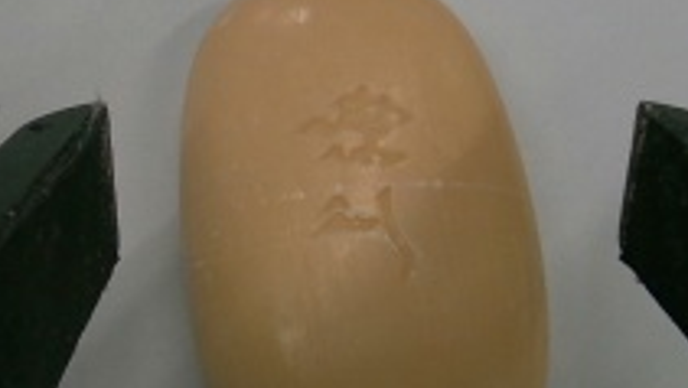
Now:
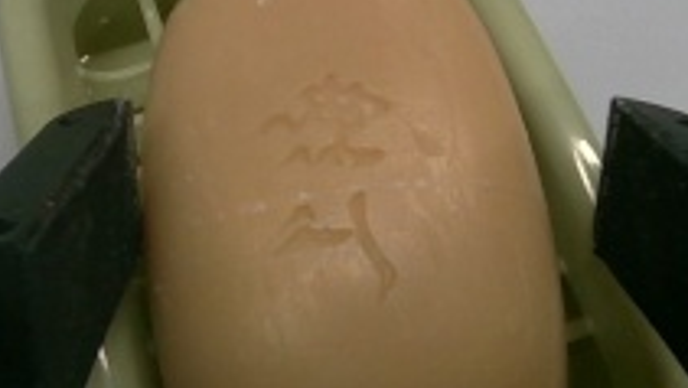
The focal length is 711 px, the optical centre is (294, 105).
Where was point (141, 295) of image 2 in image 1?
on the gripper
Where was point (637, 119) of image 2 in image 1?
on the gripper
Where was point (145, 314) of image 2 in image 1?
on the gripper
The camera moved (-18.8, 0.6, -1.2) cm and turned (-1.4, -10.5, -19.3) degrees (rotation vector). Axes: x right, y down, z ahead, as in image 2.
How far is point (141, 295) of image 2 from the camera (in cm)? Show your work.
Same point in image 1: it moves with the camera, so can't triangulate
Depth by eye ≈ 8.8 cm
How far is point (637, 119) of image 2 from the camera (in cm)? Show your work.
Same point in image 1: it moves with the camera, so can't triangulate
Depth by eye ≈ 8.4 cm
